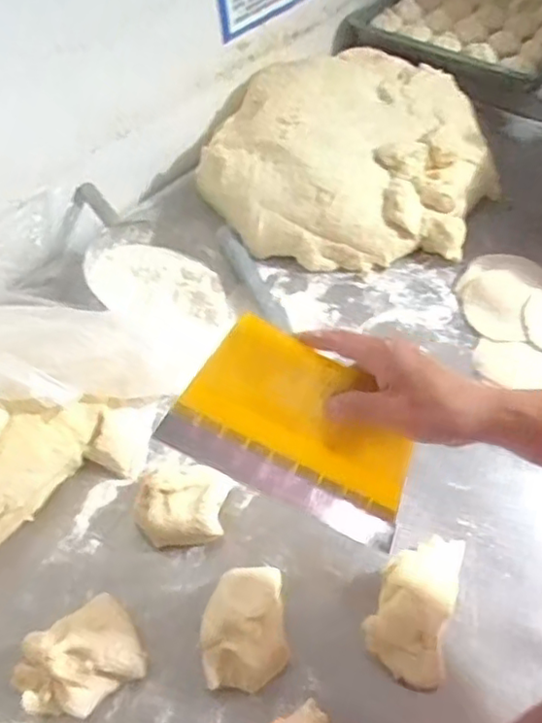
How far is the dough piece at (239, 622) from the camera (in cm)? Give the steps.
Opposite edges: (243, 567), (244, 692)
Physical span ~ 10.4 cm
Span in pixels = sqrt((244 - 243)**2 + (692 - 567)**2) = 125 px
Focal length ~ 630 px
Distance = focal length * physical span / span in pixels = 630 * 10.4 / 125 = 52.4 cm
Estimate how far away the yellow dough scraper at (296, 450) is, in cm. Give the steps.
Opposite edges: (164, 416), (393, 538)
Physical span ~ 19.5 cm
Span in pixels = sqrt((393 - 164)**2 + (538 - 416)**2) = 259 px
Distance = focal length * physical span / span in pixels = 630 * 19.5 / 259 = 47.4 cm
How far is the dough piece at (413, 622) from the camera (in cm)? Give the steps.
Opposite edges: (436, 535), (411, 688)
Physical span ~ 13.4 cm
Span in pixels = sqrt((436 - 411)**2 + (688 - 535)**2) = 155 px
Distance = focal length * physical span / span in pixels = 630 * 13.4 / 155 = 54.5 cm
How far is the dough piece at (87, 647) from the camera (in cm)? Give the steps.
Opposite edges: (21, 702), (139, 635)
Physical span ~ 10.9 cm
Span in pixels = sqrt((139 - 21)**2 + (702 - 635)**2) = 136 px
Distance = focal length * physical span / span in pixels = 630 * 10.9 / 136 = 50.5 cm
